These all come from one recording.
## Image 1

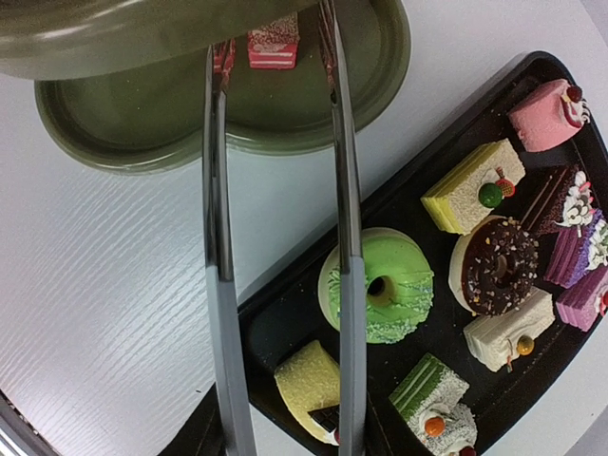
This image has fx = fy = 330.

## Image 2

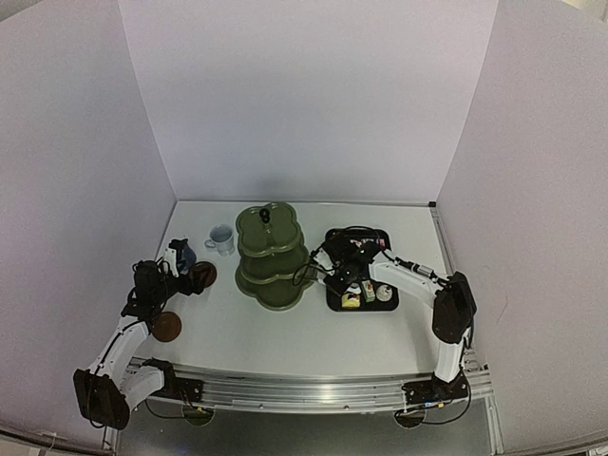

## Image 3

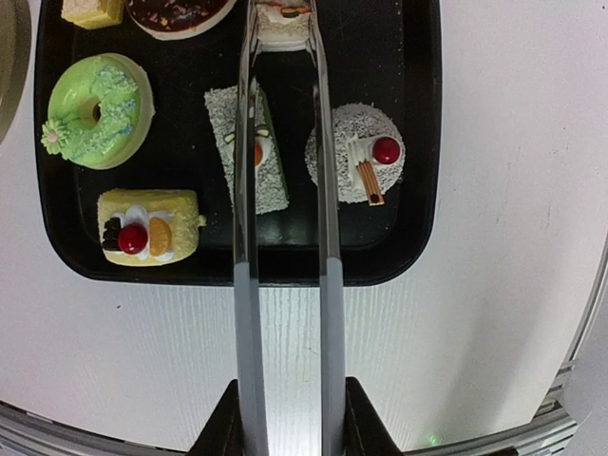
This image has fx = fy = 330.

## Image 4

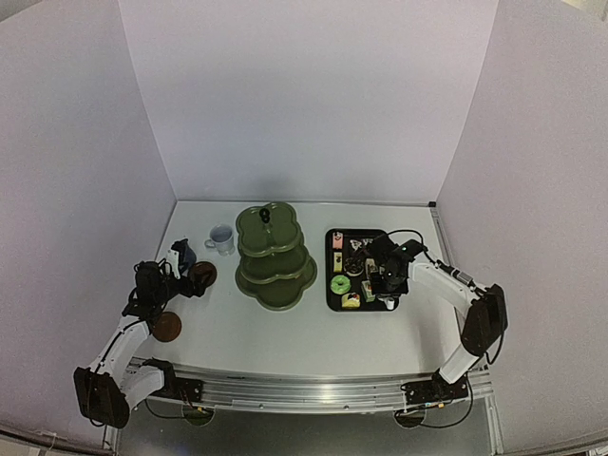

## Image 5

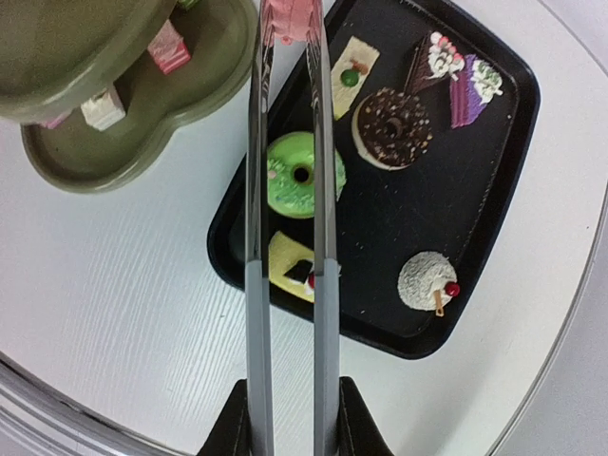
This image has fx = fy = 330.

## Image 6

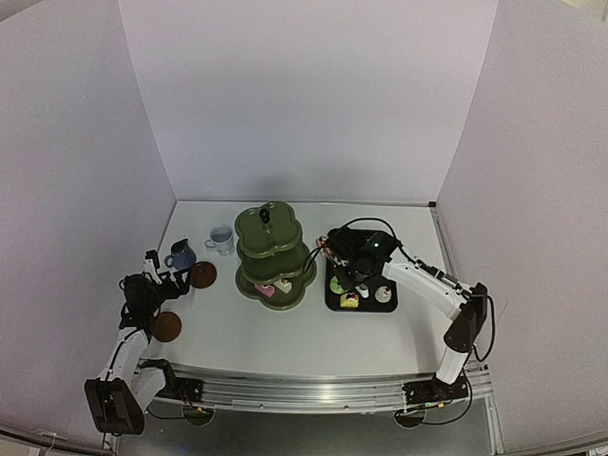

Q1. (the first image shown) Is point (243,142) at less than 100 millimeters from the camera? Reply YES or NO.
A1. NO.

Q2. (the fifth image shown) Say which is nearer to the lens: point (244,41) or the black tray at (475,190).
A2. point (244,41)

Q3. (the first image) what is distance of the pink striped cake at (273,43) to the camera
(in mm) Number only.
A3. 156

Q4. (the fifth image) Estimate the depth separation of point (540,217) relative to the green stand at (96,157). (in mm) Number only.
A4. 68

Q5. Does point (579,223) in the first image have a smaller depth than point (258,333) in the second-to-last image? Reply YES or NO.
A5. NO.

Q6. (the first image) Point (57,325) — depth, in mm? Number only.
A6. 184

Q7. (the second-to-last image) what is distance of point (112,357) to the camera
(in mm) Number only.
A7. 265

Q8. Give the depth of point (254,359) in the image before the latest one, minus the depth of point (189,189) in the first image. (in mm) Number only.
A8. -113

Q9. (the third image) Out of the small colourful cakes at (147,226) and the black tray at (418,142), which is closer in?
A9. small colourful cakes

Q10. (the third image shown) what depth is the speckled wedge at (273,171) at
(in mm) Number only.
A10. 154

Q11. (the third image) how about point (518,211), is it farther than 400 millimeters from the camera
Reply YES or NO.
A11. NO.

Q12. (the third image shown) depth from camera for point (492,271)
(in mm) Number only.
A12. 212

